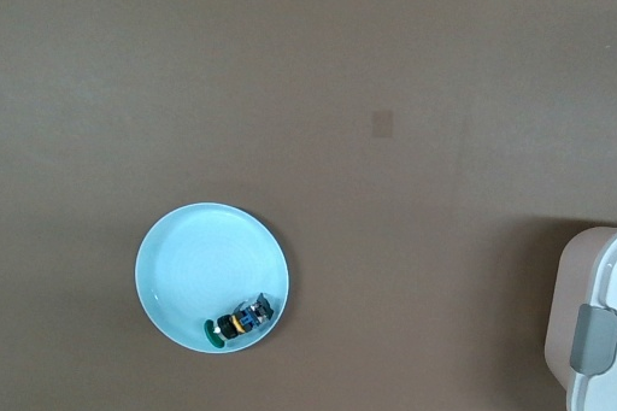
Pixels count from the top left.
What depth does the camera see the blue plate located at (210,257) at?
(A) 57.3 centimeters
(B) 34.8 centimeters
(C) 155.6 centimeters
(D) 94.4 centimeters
(A)
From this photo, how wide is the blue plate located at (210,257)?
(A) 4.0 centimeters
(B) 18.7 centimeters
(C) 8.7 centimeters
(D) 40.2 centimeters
(B)
